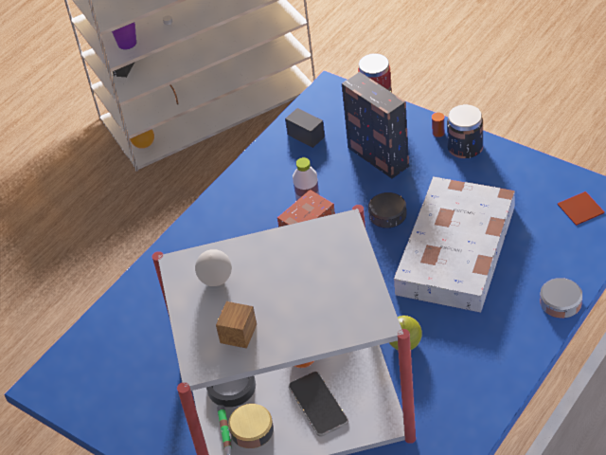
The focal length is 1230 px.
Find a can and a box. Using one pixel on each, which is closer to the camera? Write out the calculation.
Can: at (251, 426), depth ≈ 236.6 cm
Box: at (455, 244), depth ≈ 262.4 cm
Compare the depths: 236.6 < 262.4
Closer to the camera: can
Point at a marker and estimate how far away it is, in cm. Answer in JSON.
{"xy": [224, 428], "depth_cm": 239.1}
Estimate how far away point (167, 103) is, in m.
4.045
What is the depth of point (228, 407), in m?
2.443
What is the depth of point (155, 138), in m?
4.142
